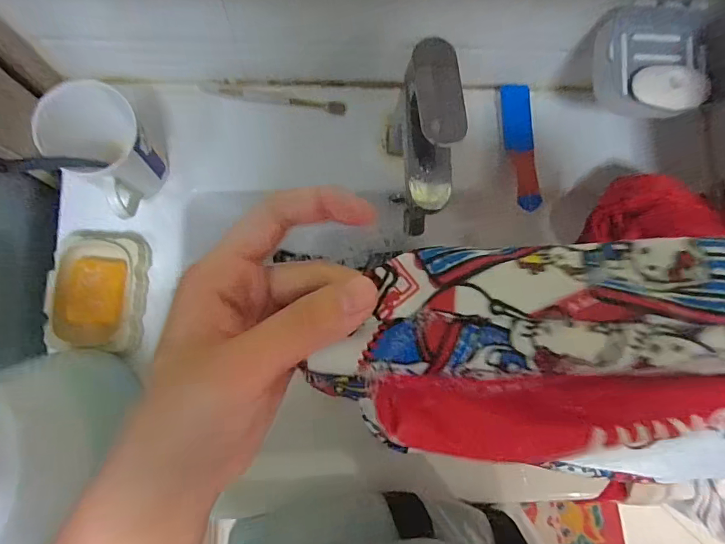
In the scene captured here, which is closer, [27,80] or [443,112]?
[443,112]

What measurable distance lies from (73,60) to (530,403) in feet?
1.870

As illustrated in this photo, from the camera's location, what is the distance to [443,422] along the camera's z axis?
0.153 meters

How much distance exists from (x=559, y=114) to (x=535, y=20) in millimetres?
130

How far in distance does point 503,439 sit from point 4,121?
524mm

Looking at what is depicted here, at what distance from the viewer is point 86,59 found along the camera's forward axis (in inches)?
19.10

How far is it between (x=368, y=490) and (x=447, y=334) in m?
0.395

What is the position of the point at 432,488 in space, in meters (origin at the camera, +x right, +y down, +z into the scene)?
(0.080, 0.246, 0.494)

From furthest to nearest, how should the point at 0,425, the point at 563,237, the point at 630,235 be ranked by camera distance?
the point at 563,237 > the point at 630,235 > the point at 0,425

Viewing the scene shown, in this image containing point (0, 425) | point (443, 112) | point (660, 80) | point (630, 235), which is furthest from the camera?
point (630, 235)

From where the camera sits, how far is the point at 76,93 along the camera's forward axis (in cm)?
39.9

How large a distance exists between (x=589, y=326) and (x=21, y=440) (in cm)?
33.6

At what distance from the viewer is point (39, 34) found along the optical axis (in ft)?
1.435

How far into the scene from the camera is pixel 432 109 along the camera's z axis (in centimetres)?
38.1

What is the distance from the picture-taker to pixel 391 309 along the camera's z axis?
152 millimetres

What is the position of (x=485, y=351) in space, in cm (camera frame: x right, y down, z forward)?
(4.2, 2.7, 14.8)

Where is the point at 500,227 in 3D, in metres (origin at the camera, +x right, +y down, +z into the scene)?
(0.207, -0.067, 0.653)

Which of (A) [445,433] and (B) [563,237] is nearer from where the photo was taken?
(A) [445,433]

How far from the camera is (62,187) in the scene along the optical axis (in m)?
0.502

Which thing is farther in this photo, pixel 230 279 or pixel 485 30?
pixel 485 30

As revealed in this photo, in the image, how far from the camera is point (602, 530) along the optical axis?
118.5 cm

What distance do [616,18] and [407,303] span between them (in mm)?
443

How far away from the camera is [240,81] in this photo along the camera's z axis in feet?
1.758
